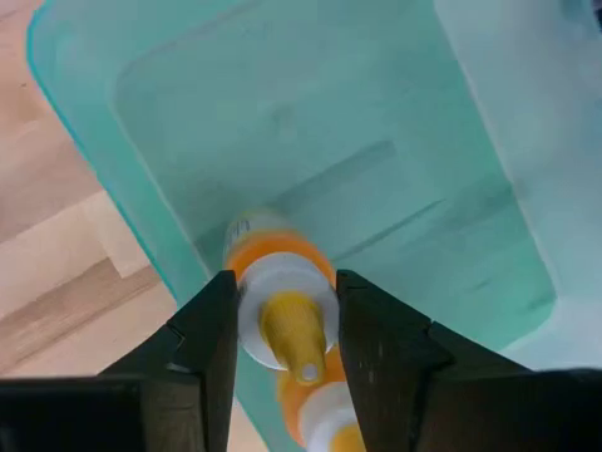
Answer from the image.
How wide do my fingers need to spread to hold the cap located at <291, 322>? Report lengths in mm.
14 mm
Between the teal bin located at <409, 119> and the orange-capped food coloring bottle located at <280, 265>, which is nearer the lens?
the orange-capped food coloring bottle
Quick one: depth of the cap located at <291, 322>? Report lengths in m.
0.089 m
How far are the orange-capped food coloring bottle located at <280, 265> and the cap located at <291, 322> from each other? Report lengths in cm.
1.6 cm
